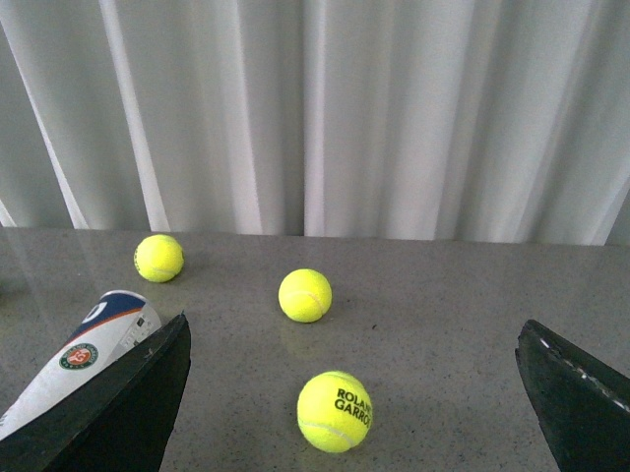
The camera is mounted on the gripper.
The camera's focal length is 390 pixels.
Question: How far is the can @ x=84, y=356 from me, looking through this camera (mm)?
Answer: 363 mm

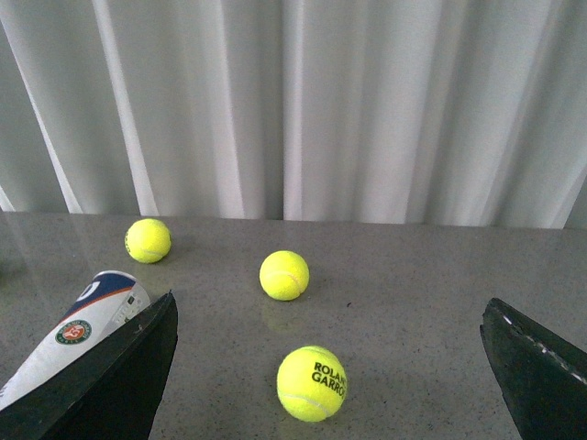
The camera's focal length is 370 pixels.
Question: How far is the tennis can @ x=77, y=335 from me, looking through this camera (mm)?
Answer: 360 mm

